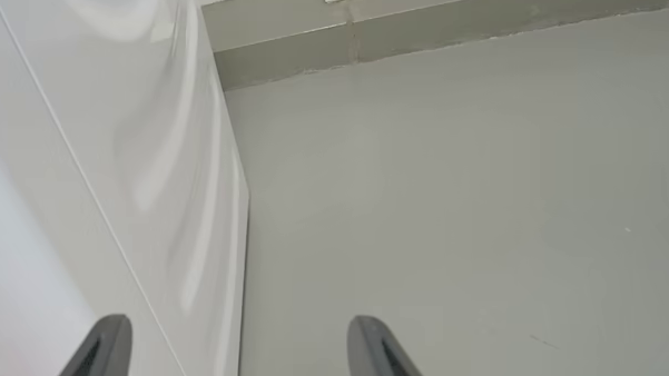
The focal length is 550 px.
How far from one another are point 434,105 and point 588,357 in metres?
0.491

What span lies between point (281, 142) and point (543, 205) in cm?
40.0

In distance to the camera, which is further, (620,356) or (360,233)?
(360,233)

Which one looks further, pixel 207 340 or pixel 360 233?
pixel 360 233

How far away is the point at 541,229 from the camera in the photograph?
645 millimetres

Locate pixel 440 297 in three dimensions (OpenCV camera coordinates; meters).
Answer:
(0.107, 0.113, 0.583)

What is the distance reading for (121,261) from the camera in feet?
0.928

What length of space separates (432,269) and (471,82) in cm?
41.2

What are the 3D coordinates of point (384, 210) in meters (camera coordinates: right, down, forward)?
(0.061, 0.030, 0.718)

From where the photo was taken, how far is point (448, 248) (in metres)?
0.643

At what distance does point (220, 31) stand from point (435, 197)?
61.2 cm

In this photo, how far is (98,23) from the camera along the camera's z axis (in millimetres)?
303

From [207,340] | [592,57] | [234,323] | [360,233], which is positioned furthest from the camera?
[592,57]

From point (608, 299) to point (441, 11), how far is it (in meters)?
0.627

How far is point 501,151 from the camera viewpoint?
0.777 metres

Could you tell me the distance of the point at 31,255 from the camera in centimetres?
21.2

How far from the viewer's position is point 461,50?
103.5cm

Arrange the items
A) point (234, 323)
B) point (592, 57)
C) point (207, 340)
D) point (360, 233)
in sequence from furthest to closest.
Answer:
point (592, 57), point (360, 233), point (234, 323), point (207, 340)

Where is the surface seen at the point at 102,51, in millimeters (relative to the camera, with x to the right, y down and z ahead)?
(-127, -76, 303)

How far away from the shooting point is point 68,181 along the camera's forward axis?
9.43 inches

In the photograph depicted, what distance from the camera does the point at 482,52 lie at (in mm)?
1013

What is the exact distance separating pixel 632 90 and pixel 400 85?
1.038 feet
